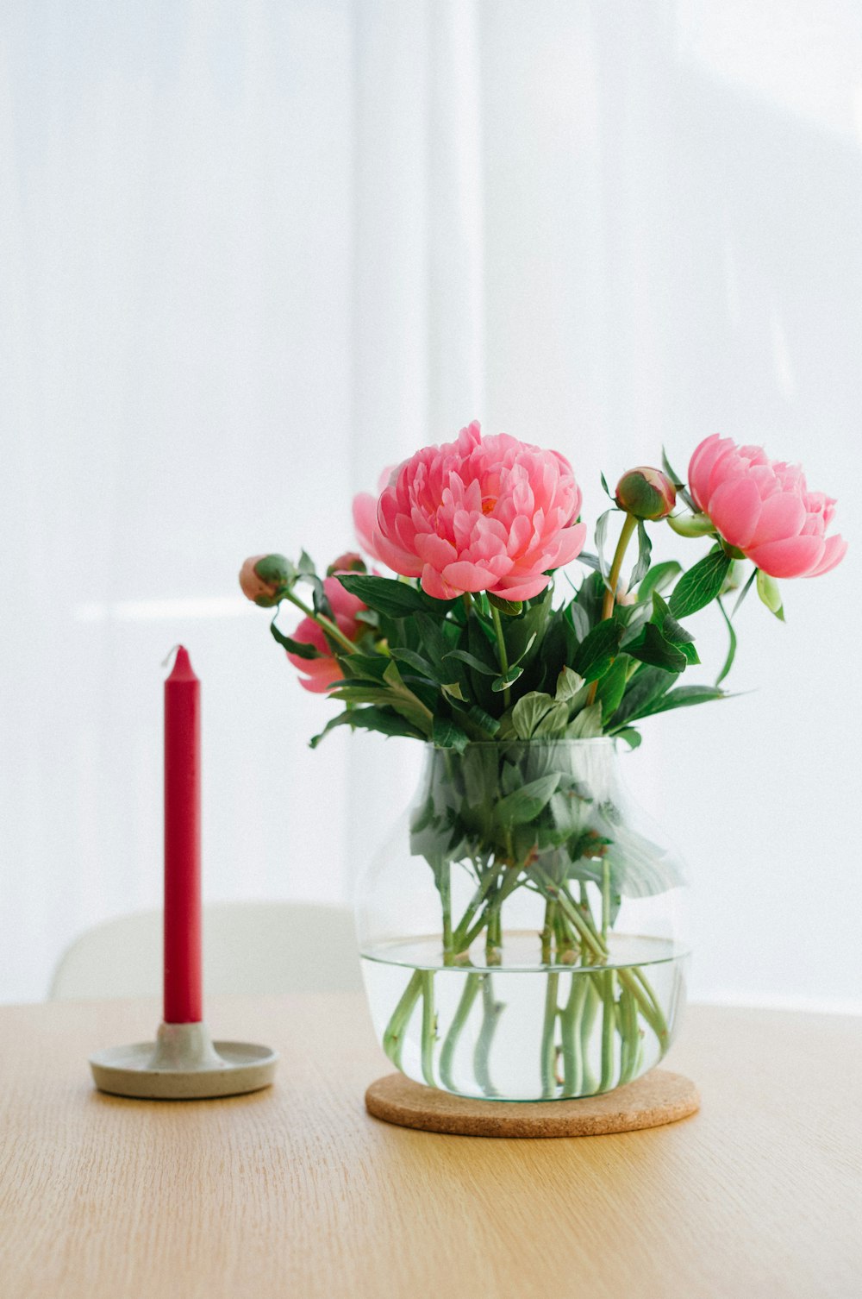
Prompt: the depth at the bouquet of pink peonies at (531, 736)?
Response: 1.080 m

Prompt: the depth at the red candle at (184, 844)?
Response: 1.189 m

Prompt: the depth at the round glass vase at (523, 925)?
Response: 1.069 m

